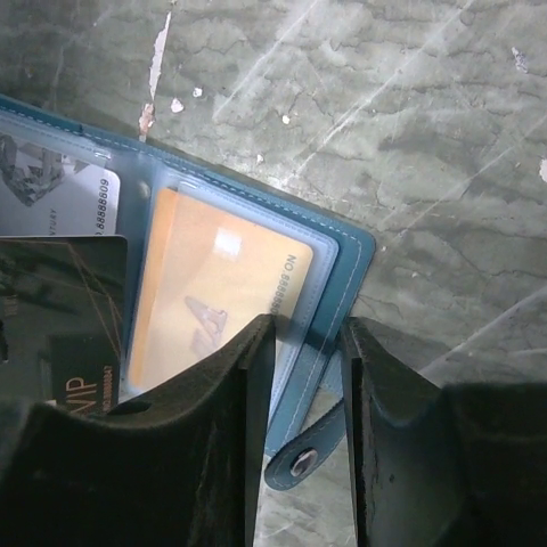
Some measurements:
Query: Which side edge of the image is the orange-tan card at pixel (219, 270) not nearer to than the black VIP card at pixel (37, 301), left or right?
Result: Left
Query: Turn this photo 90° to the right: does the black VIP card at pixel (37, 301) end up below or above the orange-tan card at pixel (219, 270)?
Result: Above
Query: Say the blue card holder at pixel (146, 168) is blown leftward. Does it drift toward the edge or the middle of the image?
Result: The edge
